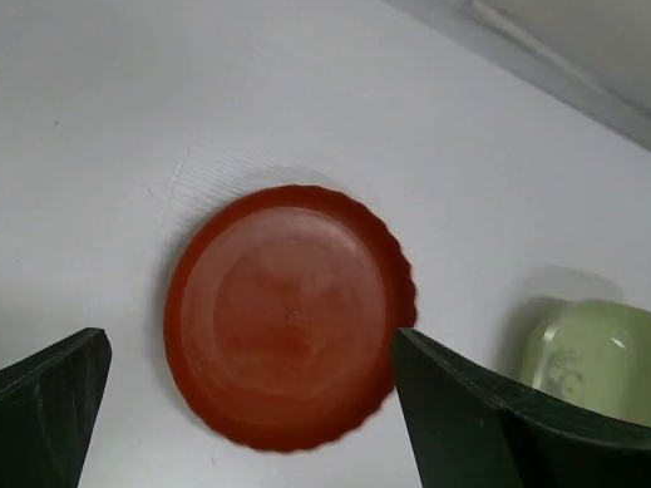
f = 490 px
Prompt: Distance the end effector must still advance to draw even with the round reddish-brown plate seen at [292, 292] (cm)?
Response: That'd be 12.7 cm.

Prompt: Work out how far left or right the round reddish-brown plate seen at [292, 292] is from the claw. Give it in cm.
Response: 2.4 cm right or so.

